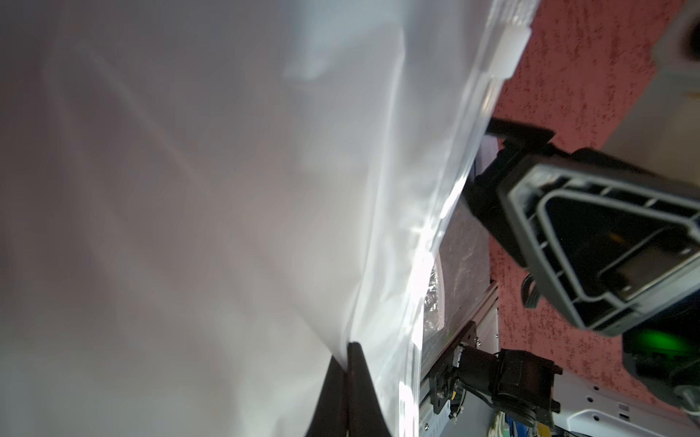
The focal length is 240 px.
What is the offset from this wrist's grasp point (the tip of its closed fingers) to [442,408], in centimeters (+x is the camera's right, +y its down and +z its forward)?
(16.5, 26.2, 33.0)

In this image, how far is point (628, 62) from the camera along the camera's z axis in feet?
1.581

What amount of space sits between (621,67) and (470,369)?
0.625 metres

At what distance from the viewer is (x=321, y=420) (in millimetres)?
61

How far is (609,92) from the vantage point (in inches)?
19.83

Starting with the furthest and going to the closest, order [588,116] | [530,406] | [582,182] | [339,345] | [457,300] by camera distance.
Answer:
[588,116] > [457,300] > [530,406] > [339,345] > [582,182]

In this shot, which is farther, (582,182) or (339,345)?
(339,345)

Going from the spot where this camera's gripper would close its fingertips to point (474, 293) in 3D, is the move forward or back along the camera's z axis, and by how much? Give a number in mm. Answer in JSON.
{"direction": "forward", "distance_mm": 461}

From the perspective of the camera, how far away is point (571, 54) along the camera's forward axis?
53.5 centimetres

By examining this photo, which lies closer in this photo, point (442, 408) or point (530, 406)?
point (530, 406)

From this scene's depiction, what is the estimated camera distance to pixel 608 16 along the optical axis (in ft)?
1.614

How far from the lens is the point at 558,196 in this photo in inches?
3.79

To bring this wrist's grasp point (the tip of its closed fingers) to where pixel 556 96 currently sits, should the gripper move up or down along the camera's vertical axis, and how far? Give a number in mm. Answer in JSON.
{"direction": "up", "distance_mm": 308}

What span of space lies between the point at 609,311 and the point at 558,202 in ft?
0.154

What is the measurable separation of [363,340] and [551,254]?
19.3 cm

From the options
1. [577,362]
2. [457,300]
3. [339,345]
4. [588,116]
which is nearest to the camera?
[339,345]

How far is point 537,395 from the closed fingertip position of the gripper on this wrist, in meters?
0.403

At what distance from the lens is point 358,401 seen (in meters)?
0.067

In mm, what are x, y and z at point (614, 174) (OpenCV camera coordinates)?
(94, -14, 86)

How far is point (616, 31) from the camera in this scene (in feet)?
1.598

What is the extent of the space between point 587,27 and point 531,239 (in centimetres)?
71.4

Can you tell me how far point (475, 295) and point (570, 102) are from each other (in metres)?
0.456

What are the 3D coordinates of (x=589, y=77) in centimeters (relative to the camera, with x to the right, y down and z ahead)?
(51.5, -27.8, 52.0)

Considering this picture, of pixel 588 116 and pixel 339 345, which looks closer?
pixel 339 345

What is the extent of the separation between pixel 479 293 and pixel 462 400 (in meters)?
0.217

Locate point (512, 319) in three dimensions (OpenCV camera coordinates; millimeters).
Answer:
(455, 266, 676)

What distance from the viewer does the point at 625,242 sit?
97 mm
